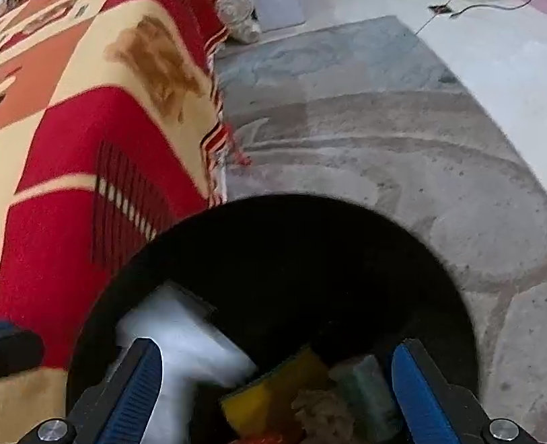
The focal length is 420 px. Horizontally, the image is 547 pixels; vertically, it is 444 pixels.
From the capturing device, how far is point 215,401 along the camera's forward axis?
315mm

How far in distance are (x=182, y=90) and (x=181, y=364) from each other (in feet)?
1.175

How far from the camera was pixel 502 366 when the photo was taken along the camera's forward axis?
558 millimetres

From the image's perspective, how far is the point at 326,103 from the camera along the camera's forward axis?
40.83 inches

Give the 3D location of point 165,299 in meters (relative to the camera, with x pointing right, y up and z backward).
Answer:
(-0.067, -0.047, -0.249)

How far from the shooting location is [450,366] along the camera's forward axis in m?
0.169

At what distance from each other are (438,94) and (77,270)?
99.8 cm

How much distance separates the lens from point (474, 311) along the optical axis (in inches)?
24.68

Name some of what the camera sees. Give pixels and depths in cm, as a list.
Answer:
- patterned blanket [66, 140]: 30.5 cm
- black trash bin [443, 302]: 18.4 cm

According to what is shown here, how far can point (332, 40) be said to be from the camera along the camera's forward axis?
4.105 feet

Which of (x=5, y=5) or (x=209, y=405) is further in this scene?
(x=5, y=5)

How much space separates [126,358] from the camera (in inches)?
4.02

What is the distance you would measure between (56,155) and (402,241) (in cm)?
26.1

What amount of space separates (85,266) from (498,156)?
863 millimetres

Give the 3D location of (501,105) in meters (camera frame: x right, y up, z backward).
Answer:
(0.579, 0.301, -0.916)

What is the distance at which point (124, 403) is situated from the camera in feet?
0.283

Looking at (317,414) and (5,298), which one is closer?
(5,298)

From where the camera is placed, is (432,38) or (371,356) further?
(432,38)
